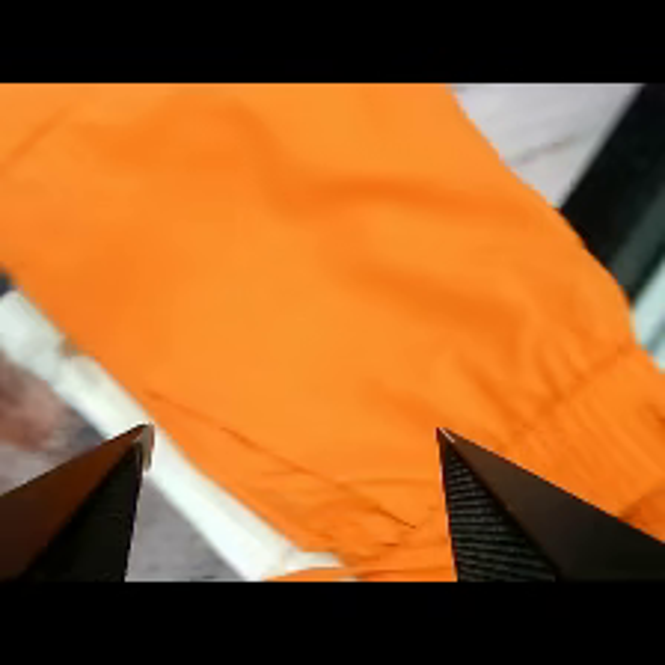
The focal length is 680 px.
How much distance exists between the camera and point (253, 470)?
0.435m

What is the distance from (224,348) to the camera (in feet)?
1.450

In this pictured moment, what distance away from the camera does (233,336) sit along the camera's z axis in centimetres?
44.2

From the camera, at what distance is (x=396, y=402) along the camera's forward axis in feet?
1.446

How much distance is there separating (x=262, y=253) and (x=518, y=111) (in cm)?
19.8

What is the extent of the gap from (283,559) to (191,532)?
0.205ft

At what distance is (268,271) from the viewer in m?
0.444

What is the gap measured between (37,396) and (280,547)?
0.186 m

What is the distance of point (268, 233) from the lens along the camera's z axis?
444mm

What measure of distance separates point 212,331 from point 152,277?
0.172ft

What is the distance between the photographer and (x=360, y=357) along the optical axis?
442 mm

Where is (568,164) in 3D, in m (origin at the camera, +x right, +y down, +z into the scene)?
(0.186, -0.136, 0.453)

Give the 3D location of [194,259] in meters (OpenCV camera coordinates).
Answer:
(-0.061, -0.071, 0.443)

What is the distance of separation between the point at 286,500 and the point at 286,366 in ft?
0.280

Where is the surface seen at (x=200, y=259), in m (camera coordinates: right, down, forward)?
(-0.057, -0.071, 0.443)

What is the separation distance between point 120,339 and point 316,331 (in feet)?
0.423

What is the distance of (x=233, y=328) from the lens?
0.443m

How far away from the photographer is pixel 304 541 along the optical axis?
42.9 centimetres
